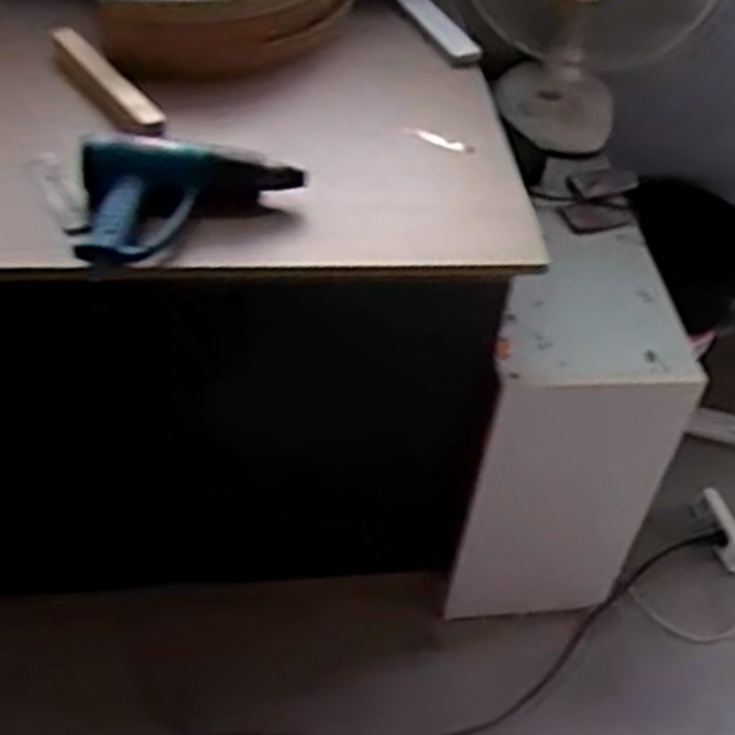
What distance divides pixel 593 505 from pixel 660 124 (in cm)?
71.9

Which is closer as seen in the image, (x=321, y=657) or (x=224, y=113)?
(x=224, y=113)

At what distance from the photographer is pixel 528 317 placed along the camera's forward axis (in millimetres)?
1488

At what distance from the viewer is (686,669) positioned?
1.751m

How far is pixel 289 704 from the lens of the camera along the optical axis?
1671 millimetres

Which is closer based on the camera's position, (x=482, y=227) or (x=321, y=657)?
(x=482, y=227)

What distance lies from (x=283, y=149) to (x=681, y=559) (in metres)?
0.998

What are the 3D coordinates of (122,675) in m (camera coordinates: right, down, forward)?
(-0.378, 0.477, 1.655)

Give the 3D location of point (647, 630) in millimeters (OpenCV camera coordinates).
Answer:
(484, 455, 1802)

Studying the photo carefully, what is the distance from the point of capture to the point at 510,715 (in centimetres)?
167.5

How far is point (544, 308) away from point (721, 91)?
2.148 ft

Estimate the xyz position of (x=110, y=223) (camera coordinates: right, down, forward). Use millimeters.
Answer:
(-293, -164, 1255)

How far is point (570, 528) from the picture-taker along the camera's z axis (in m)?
1.684

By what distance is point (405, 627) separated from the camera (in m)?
1.772

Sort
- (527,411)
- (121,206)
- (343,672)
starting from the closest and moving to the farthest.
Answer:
(121,206) < (527,411) < (343,672)

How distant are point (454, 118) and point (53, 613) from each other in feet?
3.233

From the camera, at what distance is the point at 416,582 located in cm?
177.5

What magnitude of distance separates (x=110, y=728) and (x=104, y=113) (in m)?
0.945

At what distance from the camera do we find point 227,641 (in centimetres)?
171.8

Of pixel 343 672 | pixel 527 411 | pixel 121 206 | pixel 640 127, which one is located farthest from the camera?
pixel 640 127

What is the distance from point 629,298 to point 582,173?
0.271 meters

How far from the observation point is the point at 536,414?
149.1 centimetres

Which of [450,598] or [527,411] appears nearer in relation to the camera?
[527,411]
